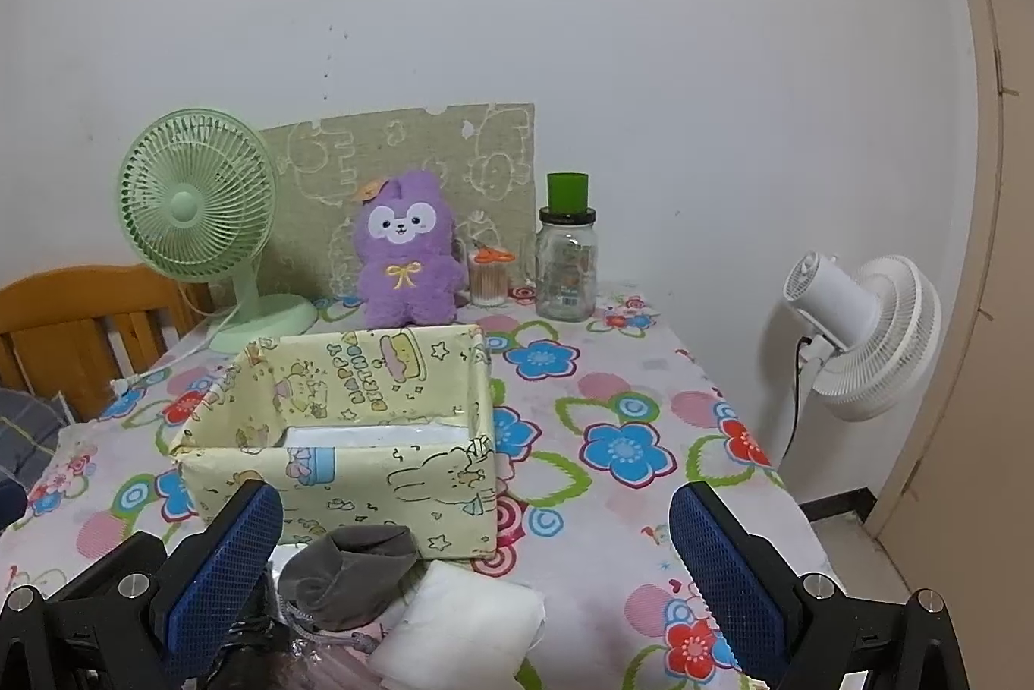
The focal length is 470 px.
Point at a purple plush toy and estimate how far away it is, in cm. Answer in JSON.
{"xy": [413, 275], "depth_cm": 58.0}
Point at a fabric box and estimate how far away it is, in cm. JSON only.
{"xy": [363, 426], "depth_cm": 39.2}
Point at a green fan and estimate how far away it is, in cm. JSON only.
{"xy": [198, 182], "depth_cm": 42.9}
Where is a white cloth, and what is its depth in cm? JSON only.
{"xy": [455, 652], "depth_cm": 19.6}
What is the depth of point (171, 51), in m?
0.527
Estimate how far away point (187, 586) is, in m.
0.064
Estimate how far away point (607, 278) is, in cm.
71.7
